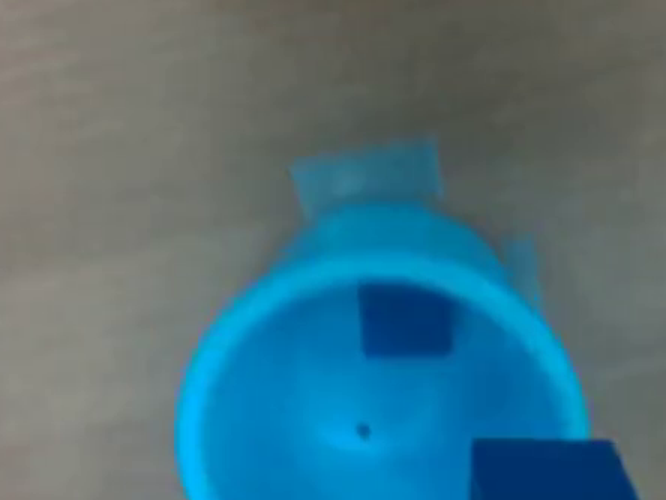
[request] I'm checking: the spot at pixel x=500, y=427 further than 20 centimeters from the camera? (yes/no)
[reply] yes
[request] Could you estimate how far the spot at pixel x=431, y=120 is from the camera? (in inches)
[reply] approximately 10.6 inches
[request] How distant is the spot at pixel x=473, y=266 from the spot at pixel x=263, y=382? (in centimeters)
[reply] approximately 8.3 centimeters
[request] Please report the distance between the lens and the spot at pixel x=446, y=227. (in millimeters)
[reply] approximately 265 millimeters
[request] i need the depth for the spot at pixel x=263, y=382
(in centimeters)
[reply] approximately 27.3 centimeters
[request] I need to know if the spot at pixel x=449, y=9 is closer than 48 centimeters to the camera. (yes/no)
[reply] yes
